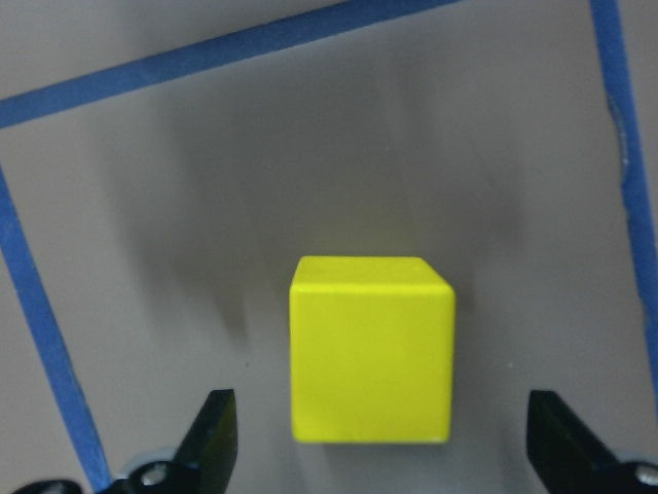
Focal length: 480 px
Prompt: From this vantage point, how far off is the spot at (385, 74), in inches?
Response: 6.8 inches

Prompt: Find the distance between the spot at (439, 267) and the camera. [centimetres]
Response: 18.5 centimetres

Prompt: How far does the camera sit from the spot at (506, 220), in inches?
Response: 7.2 inches

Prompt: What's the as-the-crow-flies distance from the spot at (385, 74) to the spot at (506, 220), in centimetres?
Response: 7.1 centimetres

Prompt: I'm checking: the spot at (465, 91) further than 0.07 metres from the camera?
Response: yes

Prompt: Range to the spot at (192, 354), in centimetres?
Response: 18.9 centimetres

